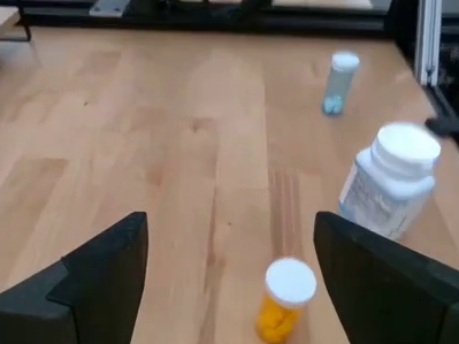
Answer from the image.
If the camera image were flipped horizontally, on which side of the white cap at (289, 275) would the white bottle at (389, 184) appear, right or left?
Left
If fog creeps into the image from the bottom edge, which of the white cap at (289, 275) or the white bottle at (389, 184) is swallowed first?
The white cap
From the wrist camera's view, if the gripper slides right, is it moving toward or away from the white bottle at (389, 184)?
Toward
